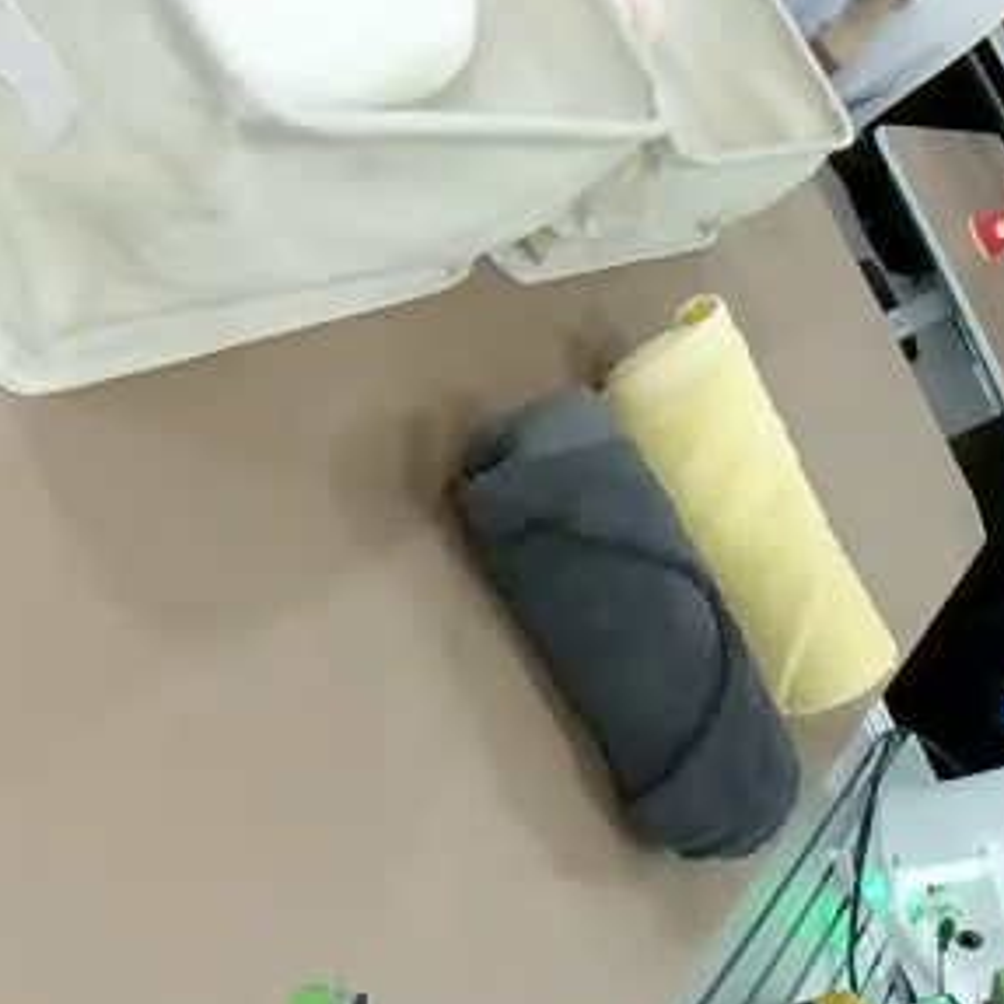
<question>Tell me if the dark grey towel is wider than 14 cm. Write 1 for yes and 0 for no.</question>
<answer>0</answer>
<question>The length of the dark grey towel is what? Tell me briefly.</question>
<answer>The maximum extent of the dark grey towel is roughly 20.5 cm.</answer>
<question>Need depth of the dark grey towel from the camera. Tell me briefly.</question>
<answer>The dark grey towel lies at roughly 49.9 cm from the camera.</answer>
